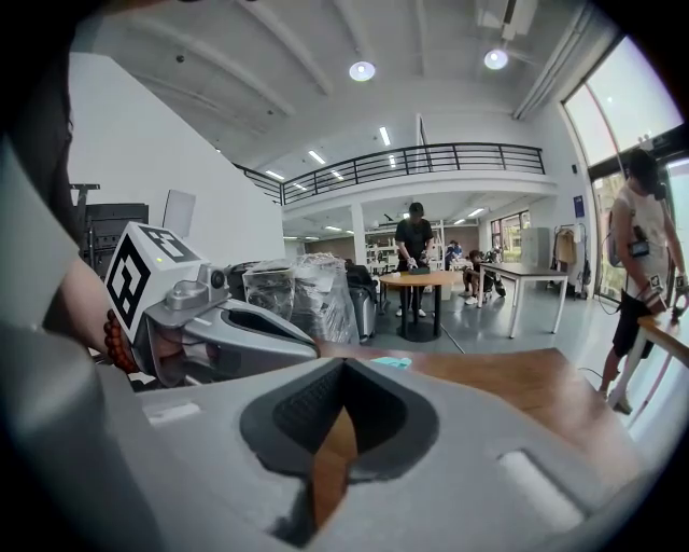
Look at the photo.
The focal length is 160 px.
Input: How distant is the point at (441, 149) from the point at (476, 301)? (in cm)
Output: ~344.5 centimeters
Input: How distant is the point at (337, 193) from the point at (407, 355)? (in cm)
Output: ~394.6 centimeters
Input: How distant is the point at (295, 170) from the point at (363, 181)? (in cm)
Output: ~346.8 centimeters
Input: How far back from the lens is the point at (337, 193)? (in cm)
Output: ~367.5 centimeters
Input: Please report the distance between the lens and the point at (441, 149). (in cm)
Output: ~290.5 centimeters
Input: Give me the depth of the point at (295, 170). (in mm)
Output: ~5516 millimeters
